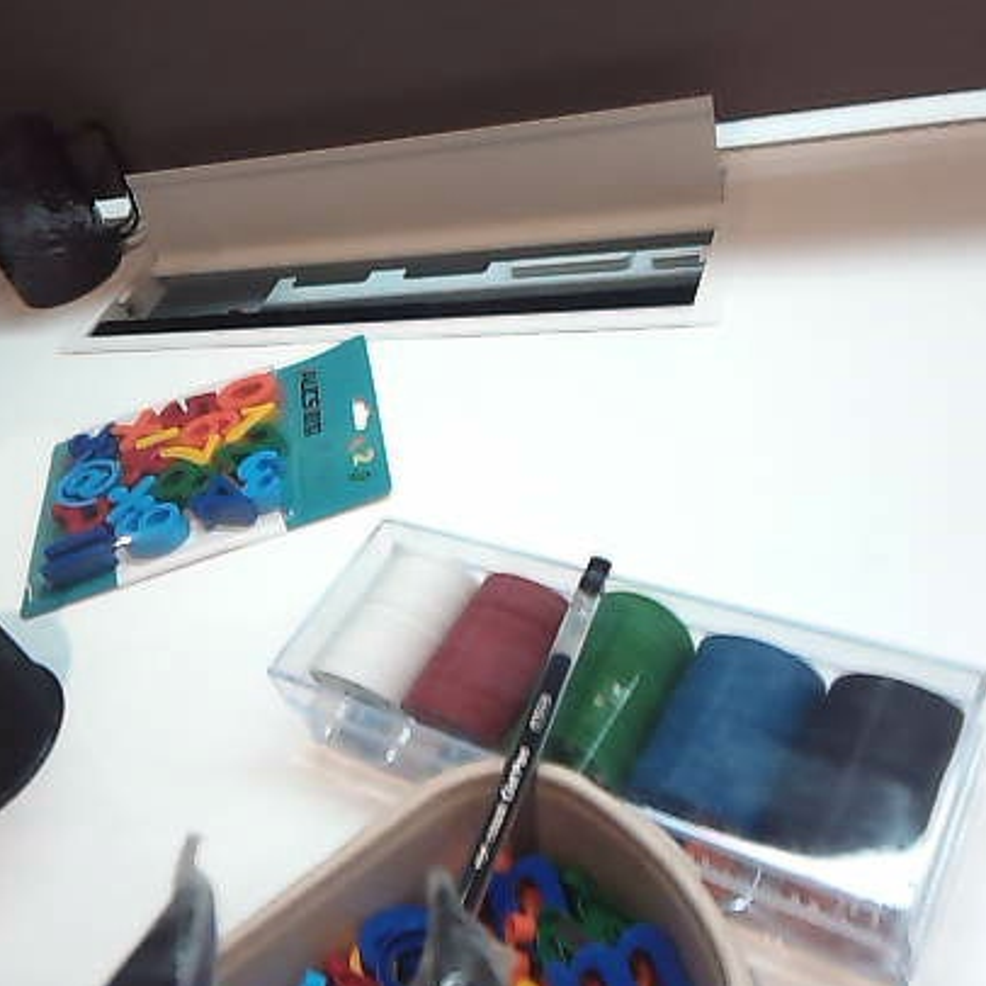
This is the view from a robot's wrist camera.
- Need the left-right offset of the pen at (530, 734) wrt the fingertips.
- 3.6 centimeters to the right
- With 20 centimeters more along my pointing direction, would I still be short of the pen at (530, 734)? (yes/no)
- No
